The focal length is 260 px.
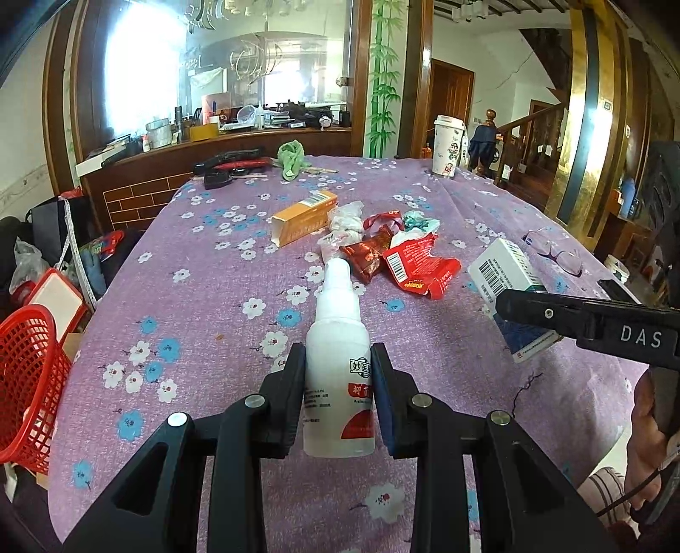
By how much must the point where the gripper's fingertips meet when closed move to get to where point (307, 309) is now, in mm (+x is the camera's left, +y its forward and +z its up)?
(28, 109, 11)

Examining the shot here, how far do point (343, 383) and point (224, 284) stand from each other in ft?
0.68

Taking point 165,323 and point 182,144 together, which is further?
point 182,144

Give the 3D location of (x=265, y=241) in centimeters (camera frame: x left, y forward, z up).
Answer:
(9.5, 33.1, 5.4)

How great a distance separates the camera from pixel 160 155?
2.319 ft

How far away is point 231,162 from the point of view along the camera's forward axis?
56.7 cm

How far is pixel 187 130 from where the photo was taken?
2.470ft

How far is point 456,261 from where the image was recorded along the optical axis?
281 mm

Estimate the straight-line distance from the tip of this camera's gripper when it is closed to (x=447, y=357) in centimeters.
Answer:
12.0

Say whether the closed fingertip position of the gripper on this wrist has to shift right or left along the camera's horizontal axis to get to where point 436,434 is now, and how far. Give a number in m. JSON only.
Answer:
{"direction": "right", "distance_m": 0.028}

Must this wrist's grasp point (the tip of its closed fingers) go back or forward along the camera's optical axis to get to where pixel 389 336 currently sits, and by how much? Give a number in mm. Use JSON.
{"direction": "forward", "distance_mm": 89}

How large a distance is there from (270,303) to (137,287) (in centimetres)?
17.4

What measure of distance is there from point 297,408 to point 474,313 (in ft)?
0.73

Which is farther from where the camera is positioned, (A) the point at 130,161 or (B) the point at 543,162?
(B) the point at 543,162

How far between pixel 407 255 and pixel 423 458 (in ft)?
0.82

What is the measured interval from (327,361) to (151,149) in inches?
42.58

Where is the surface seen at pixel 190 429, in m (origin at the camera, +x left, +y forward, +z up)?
(0.045, 0.061, -0.044)

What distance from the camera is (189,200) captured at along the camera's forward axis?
1.465ft

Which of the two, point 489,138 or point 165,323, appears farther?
point 489,138

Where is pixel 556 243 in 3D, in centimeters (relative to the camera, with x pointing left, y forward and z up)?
(-45.7, 40.1, 8.4)

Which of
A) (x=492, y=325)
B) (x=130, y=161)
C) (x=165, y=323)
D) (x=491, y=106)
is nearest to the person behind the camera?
(x=165, y=323)

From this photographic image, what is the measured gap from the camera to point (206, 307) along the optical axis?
0.759 feet

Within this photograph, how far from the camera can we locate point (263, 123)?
79.3 cm

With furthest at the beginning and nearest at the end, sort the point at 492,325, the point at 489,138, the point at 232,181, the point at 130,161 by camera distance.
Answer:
the point at 489,138 > the point at 130,161 > the point at 232,181 > the point at 492,325

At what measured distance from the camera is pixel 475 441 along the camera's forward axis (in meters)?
0.06

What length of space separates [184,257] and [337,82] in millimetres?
970

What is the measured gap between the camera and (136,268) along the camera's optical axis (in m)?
0.27
